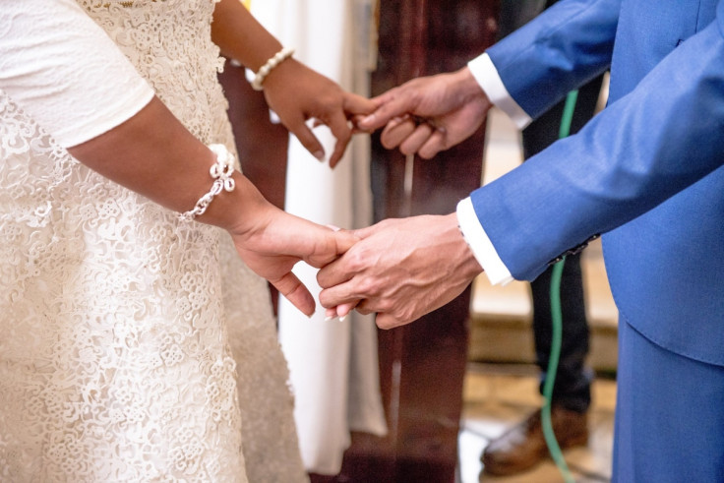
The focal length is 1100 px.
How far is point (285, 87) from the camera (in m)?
1.45
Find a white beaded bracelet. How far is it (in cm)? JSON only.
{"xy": [218, 181], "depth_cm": 108.1}
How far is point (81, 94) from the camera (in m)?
0.98
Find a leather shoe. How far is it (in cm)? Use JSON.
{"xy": [533, 442], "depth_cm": 213.3}
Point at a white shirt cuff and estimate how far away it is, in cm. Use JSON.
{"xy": [481, 244], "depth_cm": 116.8}
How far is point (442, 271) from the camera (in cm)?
121.1
